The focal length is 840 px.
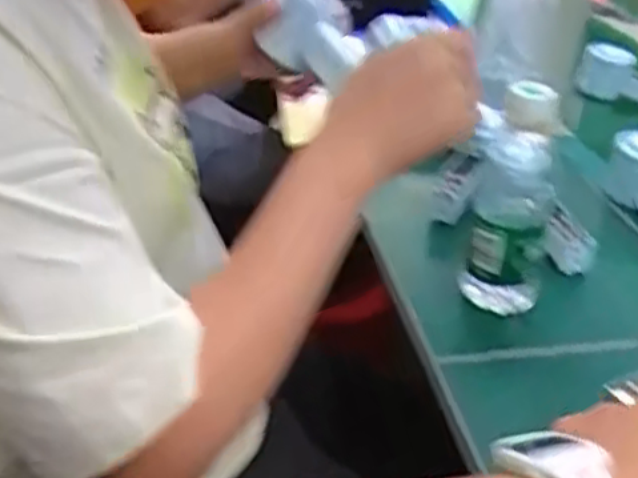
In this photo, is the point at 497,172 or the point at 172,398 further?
the point at 497,172

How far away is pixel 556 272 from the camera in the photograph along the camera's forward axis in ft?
2.34

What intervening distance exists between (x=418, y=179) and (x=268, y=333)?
0.34m

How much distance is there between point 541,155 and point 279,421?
0.50 m

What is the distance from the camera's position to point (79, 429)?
43.6cm

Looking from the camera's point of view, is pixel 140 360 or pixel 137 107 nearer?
pixel 140 360

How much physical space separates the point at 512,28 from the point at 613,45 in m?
0.27

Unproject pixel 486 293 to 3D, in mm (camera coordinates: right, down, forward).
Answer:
(135, 44, 676)

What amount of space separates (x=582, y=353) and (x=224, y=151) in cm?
91.9

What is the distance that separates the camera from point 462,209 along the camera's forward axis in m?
0.82

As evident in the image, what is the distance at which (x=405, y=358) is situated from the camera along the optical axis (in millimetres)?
1122

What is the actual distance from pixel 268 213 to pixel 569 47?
698mm

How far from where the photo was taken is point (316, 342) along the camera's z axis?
104.7 cm

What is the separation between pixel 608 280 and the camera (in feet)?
2.97

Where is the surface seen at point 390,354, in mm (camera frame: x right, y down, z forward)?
(94, 152, 1107)

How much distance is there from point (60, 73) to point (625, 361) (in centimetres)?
45.5

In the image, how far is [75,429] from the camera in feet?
1.43

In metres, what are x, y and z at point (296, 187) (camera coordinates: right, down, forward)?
(-0.014, -0.032, 0.521)

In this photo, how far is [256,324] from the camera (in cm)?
52.5

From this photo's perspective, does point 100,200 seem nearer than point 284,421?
Yes

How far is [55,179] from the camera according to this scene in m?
0.44

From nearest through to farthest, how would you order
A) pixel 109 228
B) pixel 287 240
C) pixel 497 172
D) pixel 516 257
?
pixel 109 228 < pixel 287 240 < pixel 516 257 < pixel 497 172

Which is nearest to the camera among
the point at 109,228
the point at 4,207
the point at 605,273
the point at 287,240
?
the point at 4,207
